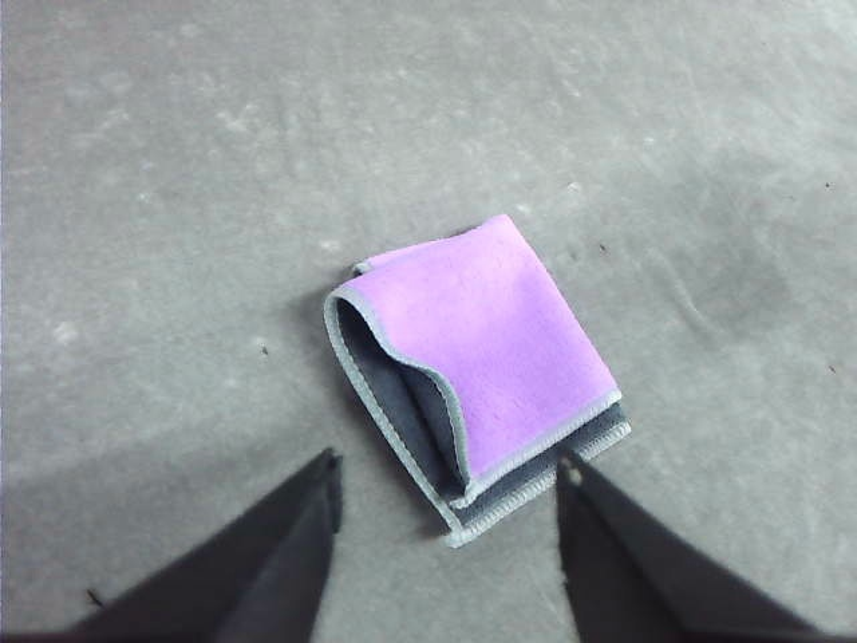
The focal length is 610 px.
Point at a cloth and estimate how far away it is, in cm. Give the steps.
Pixel: (477, 363)
Edges: (400, 250), (548, 487)
Span in the image = sqrt((548 - 400)**2 + (487 - 250)**2) = 279 px
True span ~ 13.5 cm
Distance from the camera = focal length * true span / span in the image = 610 * 13.5 / 279 = 29.5 cm
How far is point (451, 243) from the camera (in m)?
0.31
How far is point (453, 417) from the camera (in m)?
0.26
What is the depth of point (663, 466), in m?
0.32
